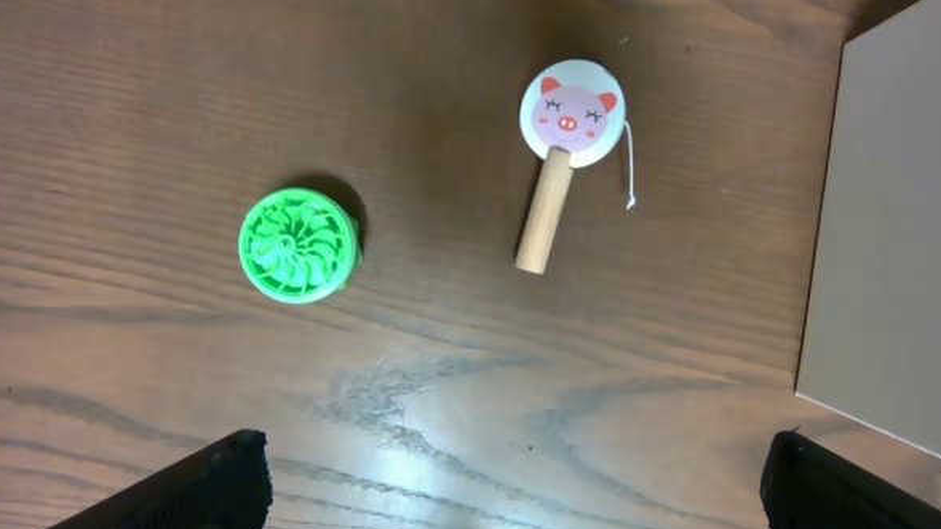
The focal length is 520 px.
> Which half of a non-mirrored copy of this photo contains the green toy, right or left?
left
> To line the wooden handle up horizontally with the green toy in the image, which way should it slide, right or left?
left
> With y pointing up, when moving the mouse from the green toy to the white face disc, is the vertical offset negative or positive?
positive
